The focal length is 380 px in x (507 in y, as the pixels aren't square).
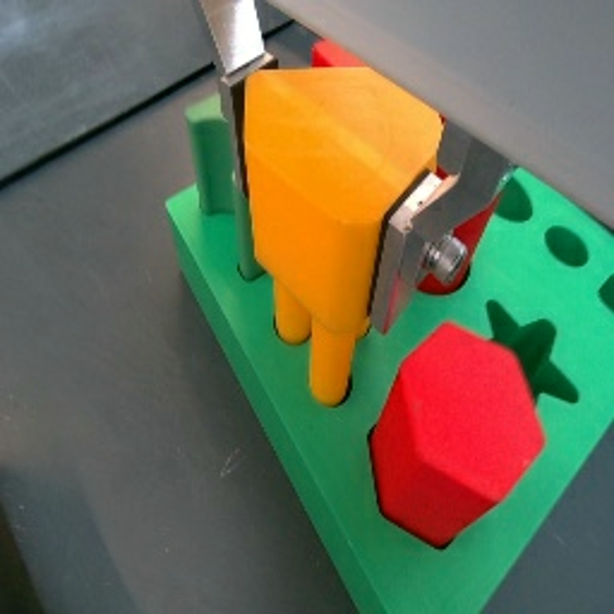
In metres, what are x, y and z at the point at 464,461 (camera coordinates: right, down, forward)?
(0.052, 0.037, 0.119)

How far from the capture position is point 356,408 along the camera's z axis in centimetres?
18.1

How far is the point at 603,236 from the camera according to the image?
0.240 meters

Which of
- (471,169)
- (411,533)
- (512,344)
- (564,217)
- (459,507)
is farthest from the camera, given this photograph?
(564,217)

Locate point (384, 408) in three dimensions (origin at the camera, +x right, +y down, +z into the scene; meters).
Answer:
(0.035, 0.031, 0.153)

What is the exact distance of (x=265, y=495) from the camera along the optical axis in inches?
8.25

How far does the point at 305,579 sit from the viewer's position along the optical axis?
19.2 cm

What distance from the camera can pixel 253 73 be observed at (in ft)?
0.443

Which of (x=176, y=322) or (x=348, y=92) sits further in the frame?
(x=176, y=322)

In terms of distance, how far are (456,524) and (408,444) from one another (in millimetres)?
32

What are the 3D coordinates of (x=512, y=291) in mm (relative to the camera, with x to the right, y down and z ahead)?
(124, -7, 217)

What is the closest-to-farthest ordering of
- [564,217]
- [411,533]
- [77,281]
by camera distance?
1. [411,533]
2. [564,217]
3. [77,281]

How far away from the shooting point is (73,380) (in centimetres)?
23.5

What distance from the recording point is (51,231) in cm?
28.8

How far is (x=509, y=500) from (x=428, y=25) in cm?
15.8

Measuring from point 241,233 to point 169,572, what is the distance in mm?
136

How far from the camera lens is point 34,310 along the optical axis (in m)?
0.256

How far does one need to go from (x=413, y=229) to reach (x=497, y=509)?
116 mm

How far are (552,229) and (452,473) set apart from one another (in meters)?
0.189

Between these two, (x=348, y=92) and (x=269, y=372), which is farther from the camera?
(x=269, y=372)

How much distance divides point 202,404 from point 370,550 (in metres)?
0.123

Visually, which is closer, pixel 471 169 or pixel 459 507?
pixel 471 169

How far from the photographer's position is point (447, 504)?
130 mm
